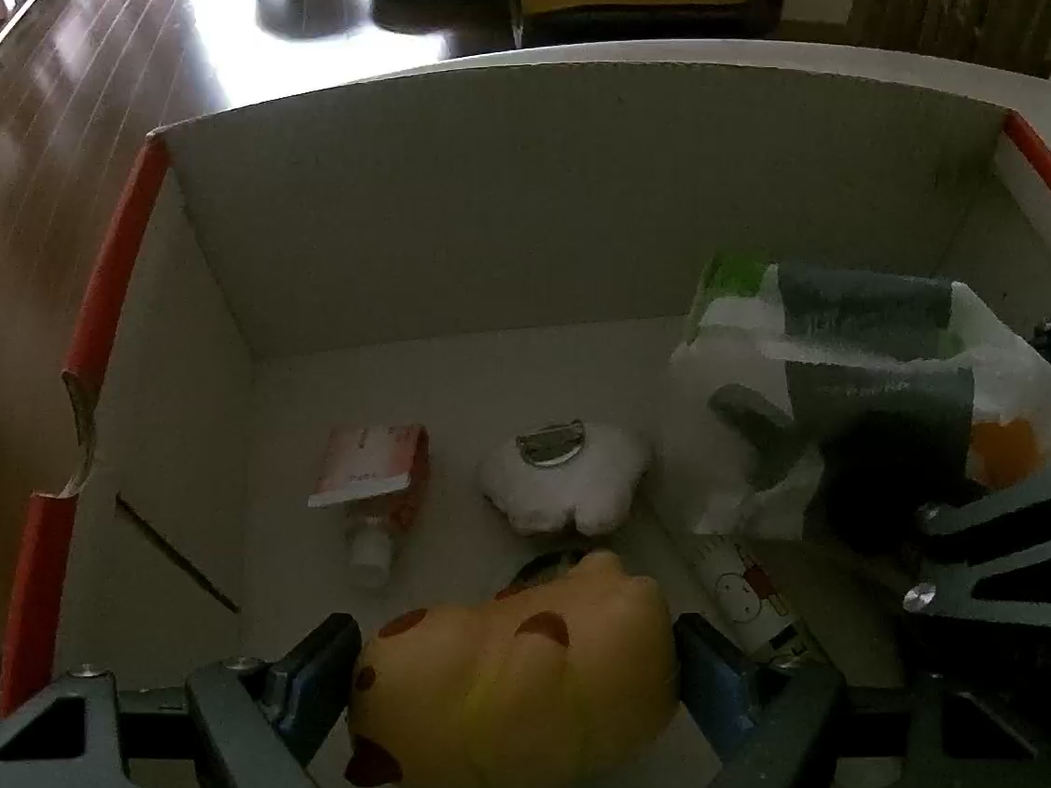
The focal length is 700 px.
### Under the convention that brightness falls off with distance from the lens in a depth image, which object shows up more dimly, the toy or the yellow plush?
the toy

### Is the claim 'the yellow plush is nearer the camera than the toy' true?
yes

### If y counts upward from the bottom of the image, does min(y of the toy, y of the yellow plush) equal the y of the toy?
no

